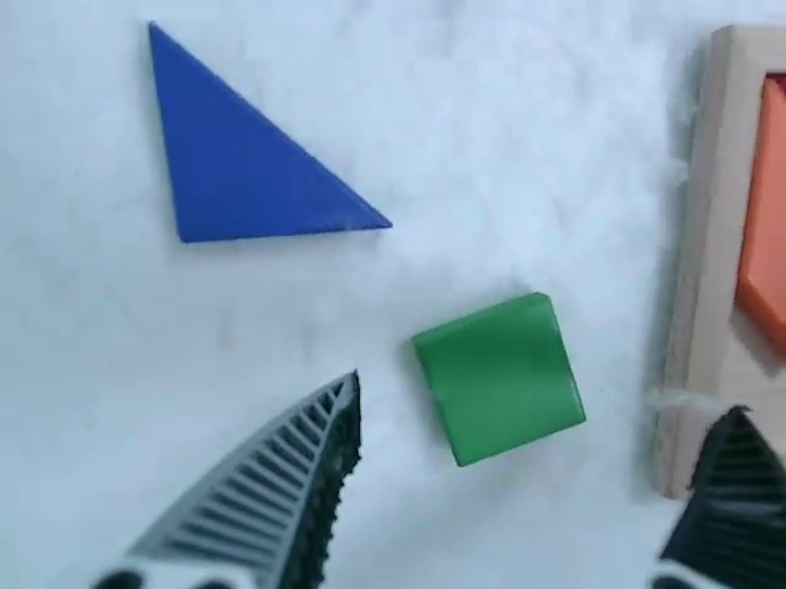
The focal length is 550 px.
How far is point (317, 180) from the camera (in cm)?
12.8
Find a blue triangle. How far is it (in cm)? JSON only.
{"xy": [240, 166], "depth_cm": 12.6}
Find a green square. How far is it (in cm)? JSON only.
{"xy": [498, 379], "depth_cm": 14.0}
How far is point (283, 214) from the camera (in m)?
0.128
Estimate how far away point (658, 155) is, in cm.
14.4
